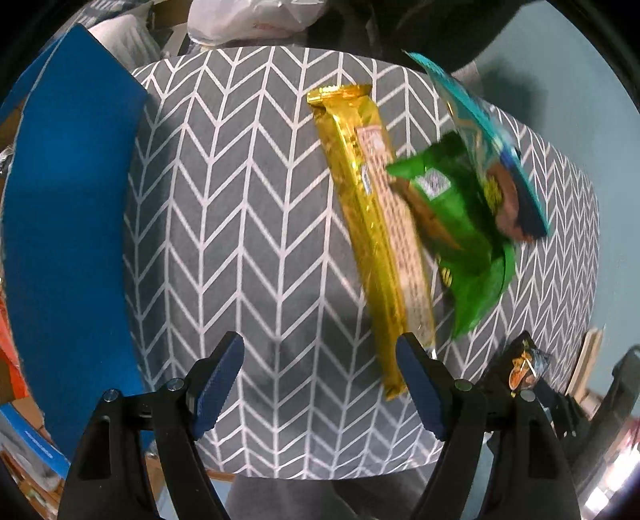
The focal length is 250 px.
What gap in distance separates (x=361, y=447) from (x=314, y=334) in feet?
0.496

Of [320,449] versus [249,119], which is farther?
[320,449]

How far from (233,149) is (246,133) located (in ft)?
0.051

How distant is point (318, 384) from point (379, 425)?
8.9cm

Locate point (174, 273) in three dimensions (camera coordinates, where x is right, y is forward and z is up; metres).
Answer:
(-0.109, 0.163, -0.003)

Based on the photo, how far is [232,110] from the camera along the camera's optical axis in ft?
0.499

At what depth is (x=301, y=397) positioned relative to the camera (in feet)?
0.625

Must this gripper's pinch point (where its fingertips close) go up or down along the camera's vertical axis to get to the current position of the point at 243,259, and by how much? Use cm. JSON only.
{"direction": "up", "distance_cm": 4.2}

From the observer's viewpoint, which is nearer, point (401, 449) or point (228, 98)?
point (228, 98)

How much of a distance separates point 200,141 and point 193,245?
81 mm

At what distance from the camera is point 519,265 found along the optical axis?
0.210 metres

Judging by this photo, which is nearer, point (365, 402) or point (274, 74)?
point (274, 74)

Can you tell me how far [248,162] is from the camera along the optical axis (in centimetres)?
16.1

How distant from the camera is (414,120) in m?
0.173

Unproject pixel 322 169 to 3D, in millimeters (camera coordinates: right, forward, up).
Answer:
(3, 169, 74)

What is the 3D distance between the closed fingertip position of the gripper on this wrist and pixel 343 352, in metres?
0.069

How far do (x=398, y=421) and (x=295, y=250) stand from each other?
7.90 inches

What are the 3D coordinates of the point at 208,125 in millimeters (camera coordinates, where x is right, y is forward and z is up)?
(-85, 151, 111)

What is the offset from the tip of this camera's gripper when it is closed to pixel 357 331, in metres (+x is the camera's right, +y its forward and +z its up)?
(0.031, 0.058, -0.014)

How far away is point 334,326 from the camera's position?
7.27 inches

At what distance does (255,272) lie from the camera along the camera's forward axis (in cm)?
17.2

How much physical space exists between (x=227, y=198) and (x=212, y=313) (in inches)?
3.37

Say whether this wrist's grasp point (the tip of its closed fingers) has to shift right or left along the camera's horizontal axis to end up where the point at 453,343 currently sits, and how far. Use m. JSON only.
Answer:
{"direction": "right", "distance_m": 0.133}

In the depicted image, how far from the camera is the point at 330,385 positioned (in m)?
0.192

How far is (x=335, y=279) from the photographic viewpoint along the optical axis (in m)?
0.180
